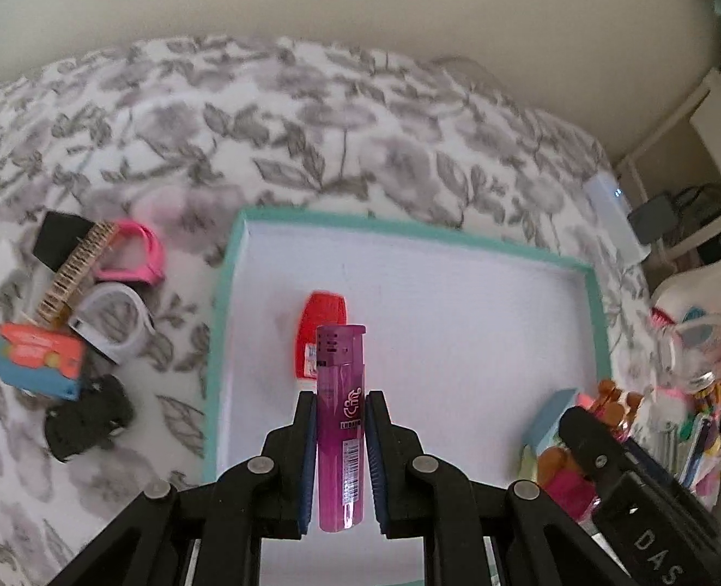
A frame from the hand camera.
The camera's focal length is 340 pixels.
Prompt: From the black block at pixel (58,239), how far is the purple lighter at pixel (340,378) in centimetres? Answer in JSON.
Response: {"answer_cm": 21.1}

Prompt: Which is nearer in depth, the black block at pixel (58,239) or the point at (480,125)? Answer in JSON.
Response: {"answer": "black block at pixel (58,239)"}

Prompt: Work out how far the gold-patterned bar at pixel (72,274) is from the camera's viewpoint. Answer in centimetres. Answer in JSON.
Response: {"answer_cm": 15.1}

